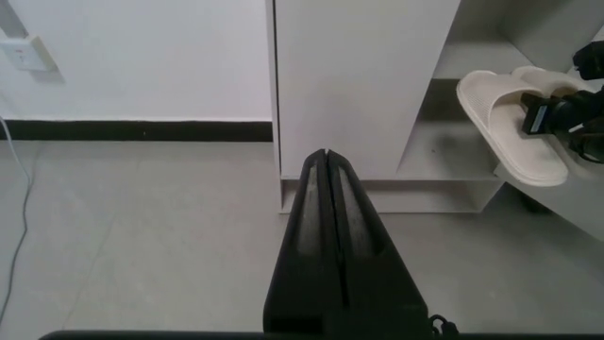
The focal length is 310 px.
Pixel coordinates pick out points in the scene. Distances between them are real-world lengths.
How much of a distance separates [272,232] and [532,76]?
54.9 cm

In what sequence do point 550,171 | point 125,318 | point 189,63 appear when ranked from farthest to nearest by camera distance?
point 189,63 > point 125,318 > point 550,171

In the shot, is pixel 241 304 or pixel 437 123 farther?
pixel 437 123

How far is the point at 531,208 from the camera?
77.2cm

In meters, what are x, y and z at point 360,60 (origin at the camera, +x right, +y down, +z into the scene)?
(0.087, -0.160, 0.434)

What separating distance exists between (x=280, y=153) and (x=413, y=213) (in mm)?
393

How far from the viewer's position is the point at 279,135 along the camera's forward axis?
1.733ft

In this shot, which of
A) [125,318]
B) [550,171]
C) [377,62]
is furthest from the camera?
[125,318]

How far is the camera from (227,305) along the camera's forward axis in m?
0.594

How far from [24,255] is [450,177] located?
36.36 inches

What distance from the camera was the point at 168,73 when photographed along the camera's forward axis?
720 mm

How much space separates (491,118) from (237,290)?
533mm

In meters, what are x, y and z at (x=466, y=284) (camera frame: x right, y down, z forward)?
(0.359, 0.238, 0.646)

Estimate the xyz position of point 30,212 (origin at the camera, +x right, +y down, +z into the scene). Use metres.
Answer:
(-0.632, 0.092, 0.716)

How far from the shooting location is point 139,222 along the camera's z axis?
2.312ft

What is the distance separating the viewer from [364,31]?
40.3cm

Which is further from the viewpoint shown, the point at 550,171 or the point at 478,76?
the point at 478,76

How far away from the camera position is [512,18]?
1.962 ft

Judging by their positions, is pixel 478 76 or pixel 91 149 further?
pixel 91 149

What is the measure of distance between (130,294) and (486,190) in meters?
0.811

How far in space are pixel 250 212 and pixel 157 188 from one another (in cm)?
24.8

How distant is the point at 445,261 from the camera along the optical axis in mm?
679

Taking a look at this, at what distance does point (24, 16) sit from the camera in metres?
0.626
